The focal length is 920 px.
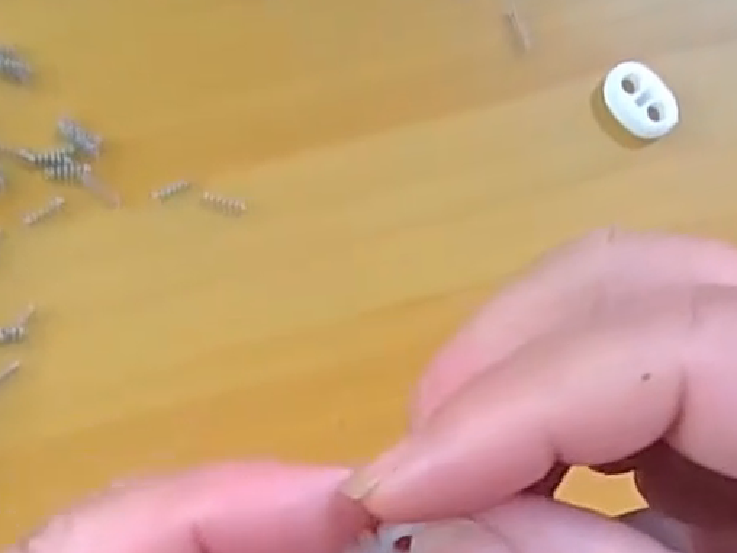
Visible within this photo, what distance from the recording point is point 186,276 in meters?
0.243

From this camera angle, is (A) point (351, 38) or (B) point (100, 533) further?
(A) point (351, 38)

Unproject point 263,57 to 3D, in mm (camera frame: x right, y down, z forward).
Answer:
(-28, -58, 249)

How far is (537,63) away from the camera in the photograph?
0.253m

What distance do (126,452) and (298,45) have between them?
117mm

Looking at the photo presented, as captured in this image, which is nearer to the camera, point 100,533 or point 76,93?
point 100,533

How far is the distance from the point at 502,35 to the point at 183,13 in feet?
0.282

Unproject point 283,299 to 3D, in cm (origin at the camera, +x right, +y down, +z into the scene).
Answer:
(-2.2, 0.6, 24.4)

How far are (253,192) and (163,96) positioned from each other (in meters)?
0.034

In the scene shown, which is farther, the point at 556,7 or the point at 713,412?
the point at 556,7

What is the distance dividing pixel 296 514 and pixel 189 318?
0.438 ft

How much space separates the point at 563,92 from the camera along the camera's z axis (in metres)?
0.254

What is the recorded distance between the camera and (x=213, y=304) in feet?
0.794

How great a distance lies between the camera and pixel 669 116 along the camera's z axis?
25.1 centimetres

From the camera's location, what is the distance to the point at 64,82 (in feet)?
0.802

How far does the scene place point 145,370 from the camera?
0.240m

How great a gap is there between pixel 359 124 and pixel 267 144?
0.082 feet

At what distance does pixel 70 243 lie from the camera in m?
0.242

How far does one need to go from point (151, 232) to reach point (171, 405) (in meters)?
0.045

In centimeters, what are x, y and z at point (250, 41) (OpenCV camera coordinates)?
(-3.2, -6.3, 25.0)

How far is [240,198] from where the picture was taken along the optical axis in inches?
9.66
